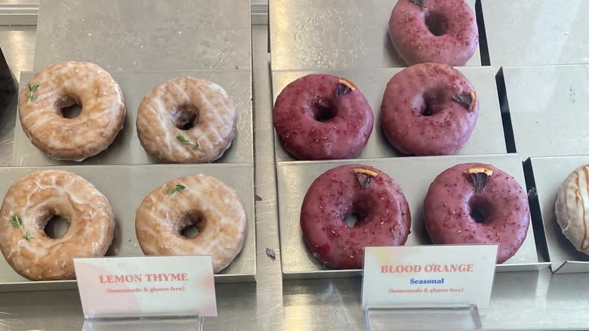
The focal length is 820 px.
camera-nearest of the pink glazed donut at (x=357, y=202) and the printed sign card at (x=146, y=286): the printed sign card
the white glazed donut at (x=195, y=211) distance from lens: 26 inches
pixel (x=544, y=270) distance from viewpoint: 26 inches
